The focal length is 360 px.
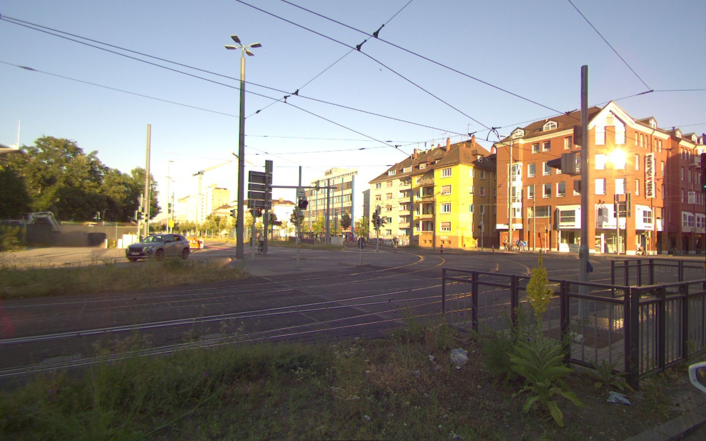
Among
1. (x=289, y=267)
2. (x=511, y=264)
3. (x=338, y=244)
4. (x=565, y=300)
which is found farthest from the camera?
(x=338, y=244)

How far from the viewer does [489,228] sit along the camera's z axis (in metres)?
70.4

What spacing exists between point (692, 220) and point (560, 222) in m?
27.4

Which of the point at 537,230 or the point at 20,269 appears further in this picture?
the point at 537,230

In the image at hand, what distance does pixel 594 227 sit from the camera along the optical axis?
5167cm

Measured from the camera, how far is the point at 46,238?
36.5 meters

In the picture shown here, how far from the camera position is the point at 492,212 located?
71.1 meters

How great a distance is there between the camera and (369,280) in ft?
37.2

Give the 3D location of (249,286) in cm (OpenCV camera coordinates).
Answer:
(-288, 164, 980)

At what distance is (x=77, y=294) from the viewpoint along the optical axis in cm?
810

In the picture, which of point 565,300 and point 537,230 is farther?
point 537,230

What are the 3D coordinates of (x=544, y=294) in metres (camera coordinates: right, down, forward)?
(4.78, 1.74, 9.15)

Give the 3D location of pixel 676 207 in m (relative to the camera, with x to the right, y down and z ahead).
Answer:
(49.35, -2.39, 55.78)

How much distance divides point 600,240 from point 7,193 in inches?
3689

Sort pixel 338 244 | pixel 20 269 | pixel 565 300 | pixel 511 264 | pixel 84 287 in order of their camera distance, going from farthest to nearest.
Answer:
pixel 338 244
pixel 511 264
pixel 20 269
pixel 84 287
pixel 565 300

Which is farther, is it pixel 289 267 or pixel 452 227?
pixel 452 227

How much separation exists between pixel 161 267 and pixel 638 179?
2341 inches

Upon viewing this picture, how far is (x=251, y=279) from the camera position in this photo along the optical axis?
11.1 metres

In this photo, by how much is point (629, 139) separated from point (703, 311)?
56073mm

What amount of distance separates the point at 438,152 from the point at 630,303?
243 feet

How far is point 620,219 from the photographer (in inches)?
1909

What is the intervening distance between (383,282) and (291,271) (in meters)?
4.04

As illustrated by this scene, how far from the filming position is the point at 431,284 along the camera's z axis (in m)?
10.7
